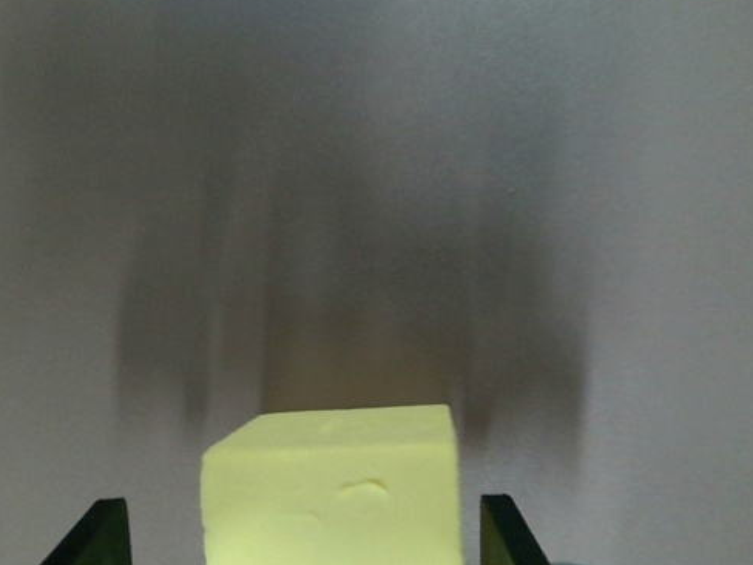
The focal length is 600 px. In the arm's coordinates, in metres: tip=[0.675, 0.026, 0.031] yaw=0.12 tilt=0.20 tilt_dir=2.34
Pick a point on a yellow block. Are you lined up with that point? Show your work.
Yellow block: pixel (330, 508)
Going straight down, the gripper lands at: (306, 505)
Gap right in the image ≈ 0.011 m
Gap up in the image ≈ 0.007 m
Image right, in the arm's axes = (cos(yaw), sin(yaw)) = (cos(0.12), sin(0.12)) = (0.993, 0.120)
Image up, in the arm's axes = (-sin(yaw), cos(yaw)) = (-0.120, 0.993)
Move = gap right · image right + gap up · image up = 0.011 · (0.993, 0.120) + 0.007 · (-0.120, 0.993) = (0.010, 0.008) m
New position = tip + move = (0.675, 0.026) + (0.010, 0.008) = (0.685, 0.034) m
Distance to move = √(0.010² + 0.008²) = 0.013 m
Lined up (within 0.02 m)? 0.013 < 0.02, so yes
